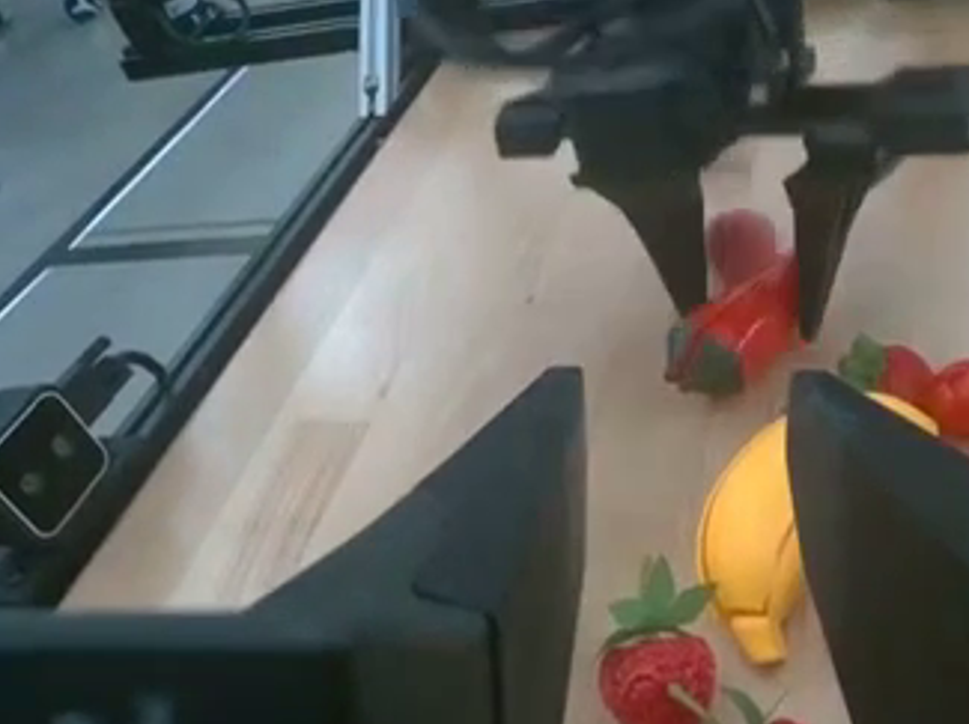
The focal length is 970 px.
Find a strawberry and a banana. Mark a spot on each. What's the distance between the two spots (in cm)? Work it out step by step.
Strawberry: at (657, 659), depth ≈ 25.9 cm
Banana: at (743, 540), depth ≈ 28.4 cm
Difference in the image plane ≈ 3.7 cm
Depth difference = 28.4 - 25.9 = 2.5 cm
Total distance = √(difference in the image plane² + depth difference²) = √(3.7² + 2.5²) = 4.5 cm
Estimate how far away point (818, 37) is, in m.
0.588
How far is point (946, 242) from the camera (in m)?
0.411
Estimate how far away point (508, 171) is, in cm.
54.7
